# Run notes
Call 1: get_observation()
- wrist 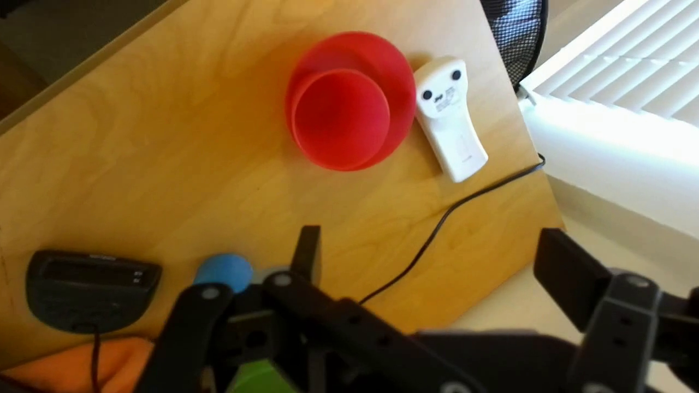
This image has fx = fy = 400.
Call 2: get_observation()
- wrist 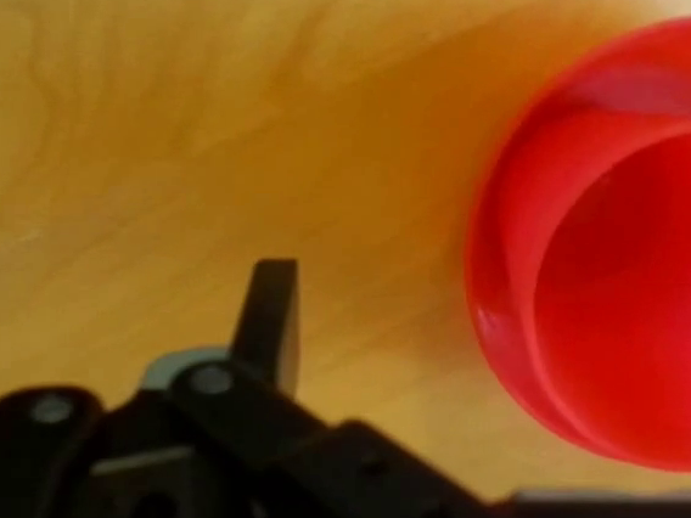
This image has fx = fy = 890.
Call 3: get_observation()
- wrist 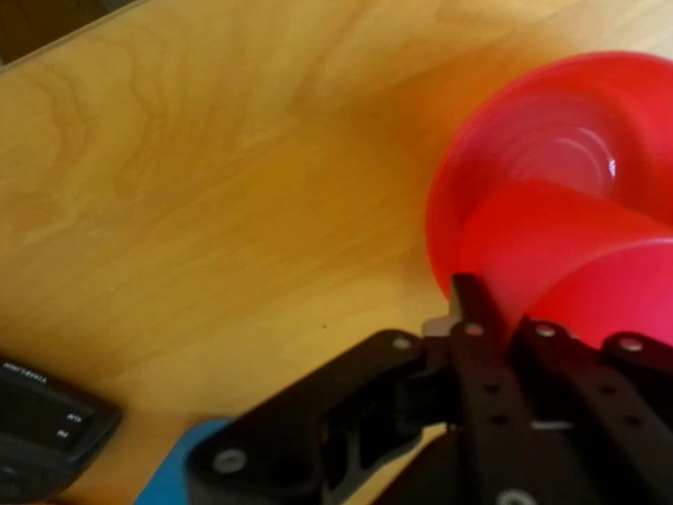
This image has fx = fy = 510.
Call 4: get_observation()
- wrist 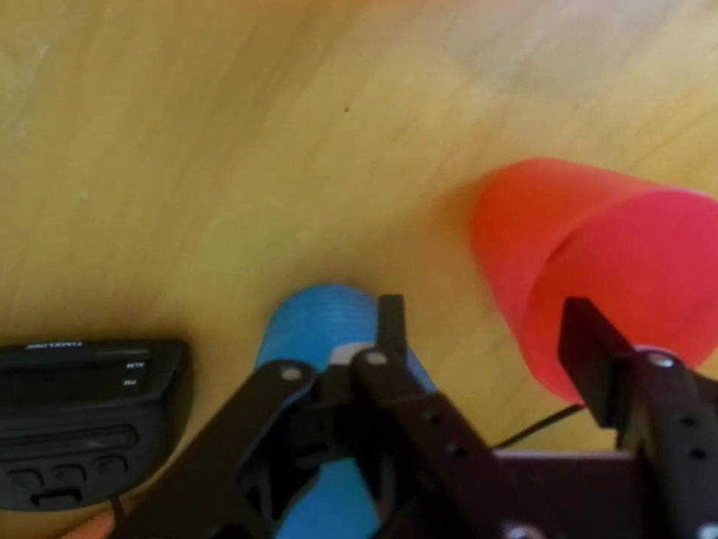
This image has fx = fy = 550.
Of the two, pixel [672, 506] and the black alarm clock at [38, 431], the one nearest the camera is pixel [672, 506].
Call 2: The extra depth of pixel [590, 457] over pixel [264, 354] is 17.0 cm.
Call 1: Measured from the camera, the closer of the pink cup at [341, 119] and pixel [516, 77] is the pink cup at [341, 119].
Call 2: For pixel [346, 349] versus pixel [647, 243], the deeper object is pixel [346, 349].
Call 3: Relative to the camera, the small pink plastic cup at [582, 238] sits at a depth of 13.7 cm.
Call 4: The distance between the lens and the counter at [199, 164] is 21.6 cm.
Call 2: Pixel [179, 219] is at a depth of 26.2 cm.
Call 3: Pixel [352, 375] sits 10.7 cm from the camera.
